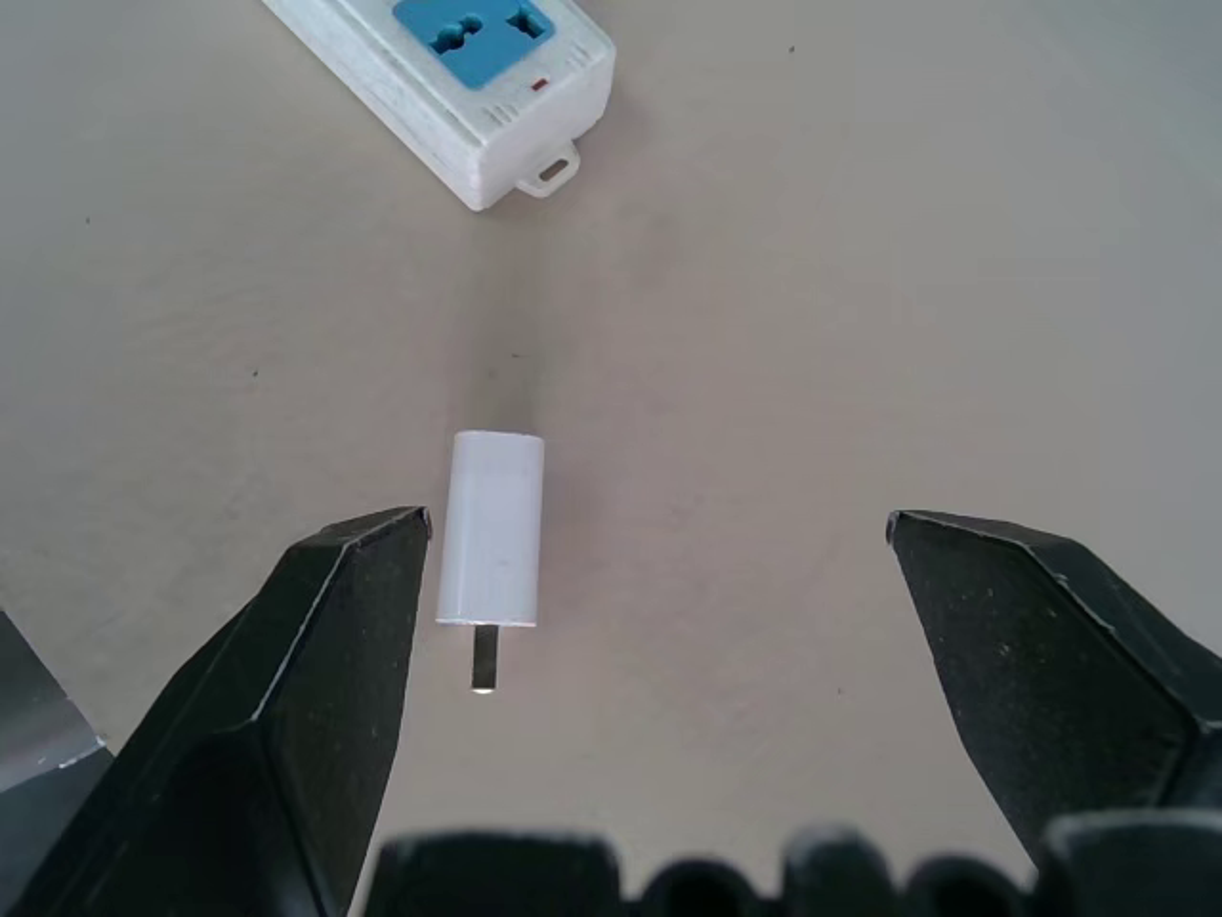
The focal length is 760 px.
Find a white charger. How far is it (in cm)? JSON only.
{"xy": [489, 530], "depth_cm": 17.5}
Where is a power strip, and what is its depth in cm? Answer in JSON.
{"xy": [459, 79], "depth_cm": 19.9}
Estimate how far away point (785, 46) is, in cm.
26.8
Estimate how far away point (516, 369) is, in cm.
21.6
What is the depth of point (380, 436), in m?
0.205
